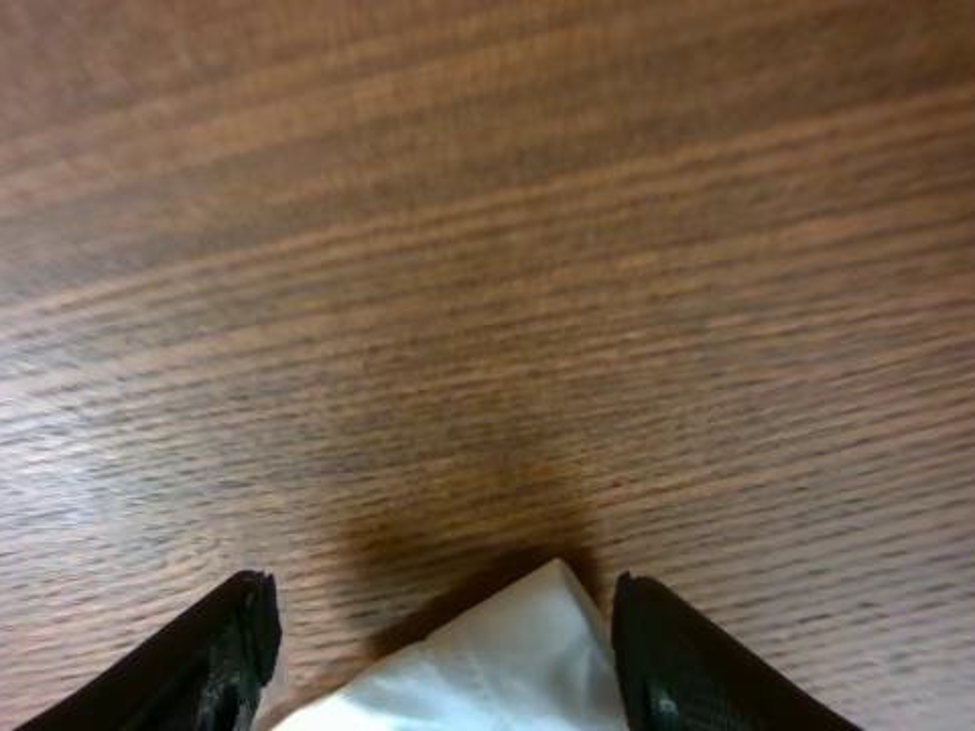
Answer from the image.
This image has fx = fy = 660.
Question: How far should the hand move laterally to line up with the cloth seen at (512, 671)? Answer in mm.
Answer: 10 mm to the right, approximately.

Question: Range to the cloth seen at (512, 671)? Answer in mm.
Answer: Estimated at 98 mm.

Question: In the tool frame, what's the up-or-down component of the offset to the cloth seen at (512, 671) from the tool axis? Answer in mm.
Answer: A correction of 12 mm down.

